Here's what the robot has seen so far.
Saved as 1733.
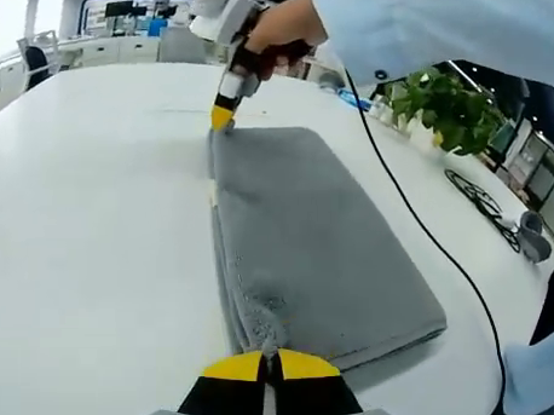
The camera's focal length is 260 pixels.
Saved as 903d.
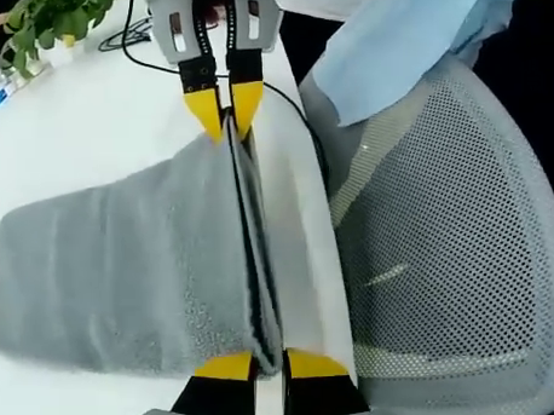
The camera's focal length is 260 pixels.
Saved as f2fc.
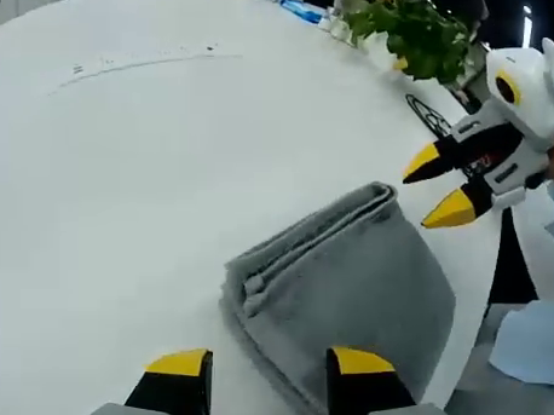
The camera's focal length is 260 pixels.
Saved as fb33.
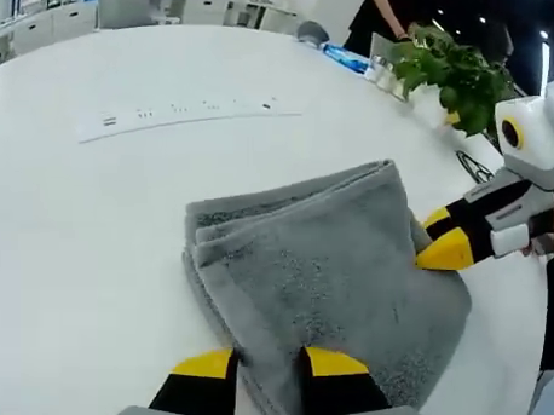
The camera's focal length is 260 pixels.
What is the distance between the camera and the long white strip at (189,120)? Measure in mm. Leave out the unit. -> 262
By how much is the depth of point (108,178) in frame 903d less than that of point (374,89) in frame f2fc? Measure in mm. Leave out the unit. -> 258
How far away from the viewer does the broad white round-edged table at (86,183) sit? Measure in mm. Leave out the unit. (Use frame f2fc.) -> 169
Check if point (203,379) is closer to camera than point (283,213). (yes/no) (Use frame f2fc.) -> Yes.
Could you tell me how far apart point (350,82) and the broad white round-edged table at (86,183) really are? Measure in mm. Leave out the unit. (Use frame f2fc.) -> 484
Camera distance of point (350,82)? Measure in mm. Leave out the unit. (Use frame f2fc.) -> 464
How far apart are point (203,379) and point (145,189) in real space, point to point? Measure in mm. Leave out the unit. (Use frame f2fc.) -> 159
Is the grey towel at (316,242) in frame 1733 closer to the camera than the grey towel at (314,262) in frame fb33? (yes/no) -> No.
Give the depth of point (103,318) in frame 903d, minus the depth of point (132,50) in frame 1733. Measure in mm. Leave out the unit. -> -1706
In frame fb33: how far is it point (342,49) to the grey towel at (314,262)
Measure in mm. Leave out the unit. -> 895
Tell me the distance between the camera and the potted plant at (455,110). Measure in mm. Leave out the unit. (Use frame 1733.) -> 548
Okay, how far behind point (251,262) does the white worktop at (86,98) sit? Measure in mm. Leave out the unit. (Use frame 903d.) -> 200
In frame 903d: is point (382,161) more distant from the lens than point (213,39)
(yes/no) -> No.
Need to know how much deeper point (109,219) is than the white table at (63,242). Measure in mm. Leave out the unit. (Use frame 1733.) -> 34
